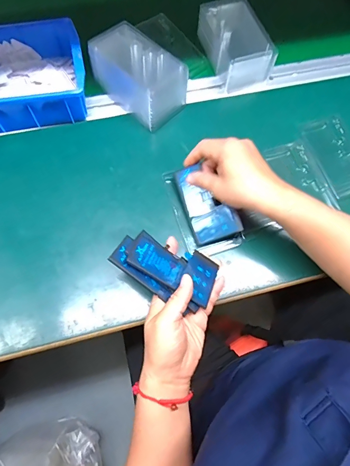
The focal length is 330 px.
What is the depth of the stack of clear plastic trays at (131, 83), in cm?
47.0
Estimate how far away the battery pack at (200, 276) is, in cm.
37.9
